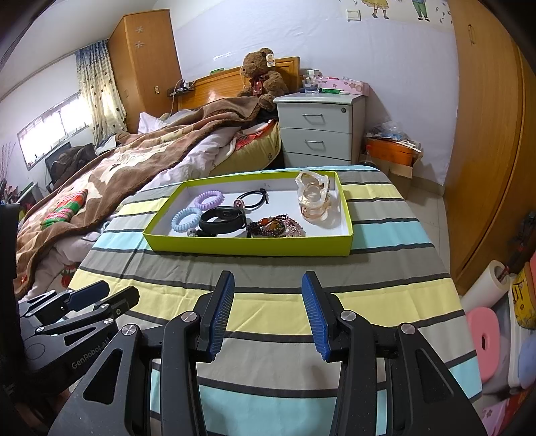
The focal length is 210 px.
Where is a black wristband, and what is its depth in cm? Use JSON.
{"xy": [231, 221], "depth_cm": 25.8}
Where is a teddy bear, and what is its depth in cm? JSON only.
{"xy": [267, 84], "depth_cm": 95.9}
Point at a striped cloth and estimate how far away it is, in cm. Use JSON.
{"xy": [268, 382], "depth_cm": 13.4}
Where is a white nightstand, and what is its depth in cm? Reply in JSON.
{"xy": [321, 127], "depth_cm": 88.0}
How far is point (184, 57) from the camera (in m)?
1.522
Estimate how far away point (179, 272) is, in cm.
23.7
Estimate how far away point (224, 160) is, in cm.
84.7
